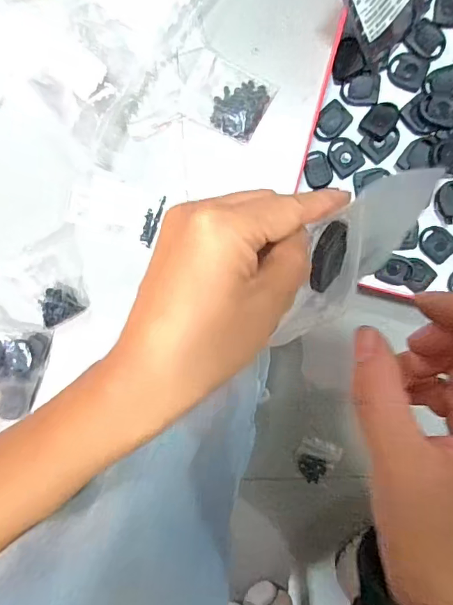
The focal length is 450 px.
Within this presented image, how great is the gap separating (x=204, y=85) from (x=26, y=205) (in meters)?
0.240

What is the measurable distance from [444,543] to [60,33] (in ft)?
1.862

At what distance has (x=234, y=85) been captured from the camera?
0.501 m

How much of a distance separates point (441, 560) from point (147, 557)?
108 millimetres

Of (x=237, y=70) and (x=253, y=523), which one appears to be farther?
(x=253, y=523)

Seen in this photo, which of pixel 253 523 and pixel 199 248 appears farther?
pixel 253 523

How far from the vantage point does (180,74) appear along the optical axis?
1.636ft

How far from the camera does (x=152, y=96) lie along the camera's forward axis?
503mm

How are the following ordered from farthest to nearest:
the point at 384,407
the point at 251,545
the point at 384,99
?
the point at 251,545 → the point at 384,99 → the point at 384,407

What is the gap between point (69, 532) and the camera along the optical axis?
0.578ft

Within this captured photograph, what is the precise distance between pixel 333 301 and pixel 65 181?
366mm

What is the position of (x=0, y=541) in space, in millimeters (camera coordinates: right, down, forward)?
(-94, 100, 185)

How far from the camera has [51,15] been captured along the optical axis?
50.4cm

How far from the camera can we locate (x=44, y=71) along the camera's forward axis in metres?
0.498

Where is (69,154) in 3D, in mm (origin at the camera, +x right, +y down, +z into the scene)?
(-175, -164, 512)

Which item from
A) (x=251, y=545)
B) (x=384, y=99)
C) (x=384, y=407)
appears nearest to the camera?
(x=384, y=407)

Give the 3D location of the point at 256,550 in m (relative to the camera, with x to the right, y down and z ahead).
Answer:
(0.039, 0.322, 0.576)

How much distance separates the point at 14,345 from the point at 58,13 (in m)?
0.366

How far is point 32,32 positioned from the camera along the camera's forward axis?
1.668ft

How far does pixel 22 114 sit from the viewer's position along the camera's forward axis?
518mm

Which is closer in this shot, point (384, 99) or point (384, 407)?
point (384, 407)

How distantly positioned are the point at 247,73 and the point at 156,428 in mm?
438

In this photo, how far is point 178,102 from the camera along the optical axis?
0.503 meters
